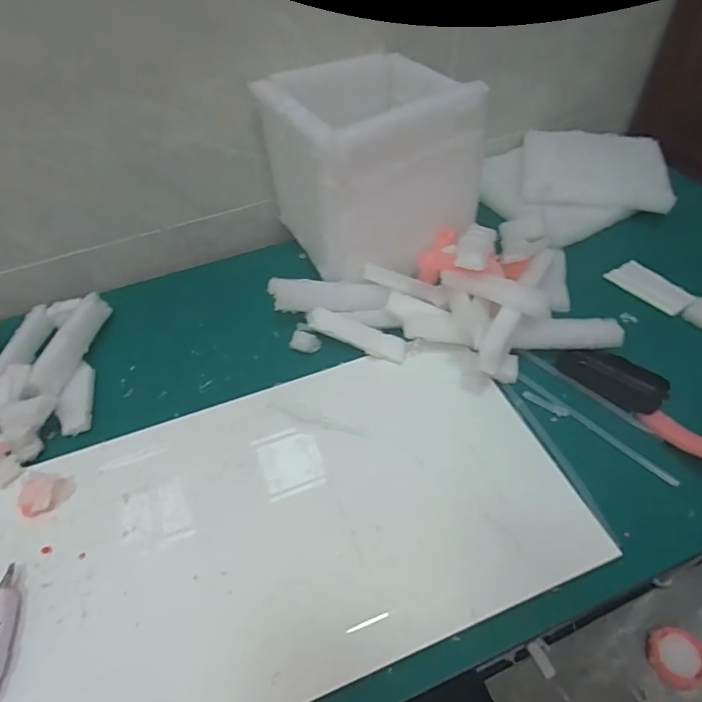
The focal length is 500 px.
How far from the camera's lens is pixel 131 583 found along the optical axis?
43.9cm

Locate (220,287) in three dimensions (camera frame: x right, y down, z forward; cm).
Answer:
(-18.6, -9.0, 70.8)

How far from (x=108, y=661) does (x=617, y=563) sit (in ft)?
1.413

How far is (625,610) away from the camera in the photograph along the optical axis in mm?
1070

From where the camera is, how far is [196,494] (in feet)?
1.616

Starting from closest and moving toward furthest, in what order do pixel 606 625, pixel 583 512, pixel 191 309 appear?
pixel 583 512 → pixel 191 309 → pixel 606 625

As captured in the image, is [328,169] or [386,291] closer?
[328,169]

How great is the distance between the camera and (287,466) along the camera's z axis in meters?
0.508

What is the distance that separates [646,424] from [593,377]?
0.237 feet

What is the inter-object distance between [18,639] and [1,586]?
0.048m

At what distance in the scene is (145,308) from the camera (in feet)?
2.232

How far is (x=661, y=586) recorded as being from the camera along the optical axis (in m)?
1.096

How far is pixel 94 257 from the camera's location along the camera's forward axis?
2.290ft

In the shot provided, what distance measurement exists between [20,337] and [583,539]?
67.5 centimetres

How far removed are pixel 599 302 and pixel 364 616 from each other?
0.493 metres

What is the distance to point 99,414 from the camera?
0.572 metres

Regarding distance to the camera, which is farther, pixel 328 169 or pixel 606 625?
pixel 606 625

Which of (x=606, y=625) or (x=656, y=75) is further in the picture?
(x=606, y=625)

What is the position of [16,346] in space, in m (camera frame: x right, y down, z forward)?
(-0.416, -0.006, 0.621)

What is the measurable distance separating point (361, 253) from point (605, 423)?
0.335 m

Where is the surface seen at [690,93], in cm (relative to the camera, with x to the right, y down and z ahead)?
(56.3, -42.8, 82.7)

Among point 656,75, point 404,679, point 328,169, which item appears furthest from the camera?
point 656,75

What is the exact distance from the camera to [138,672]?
0.394 m
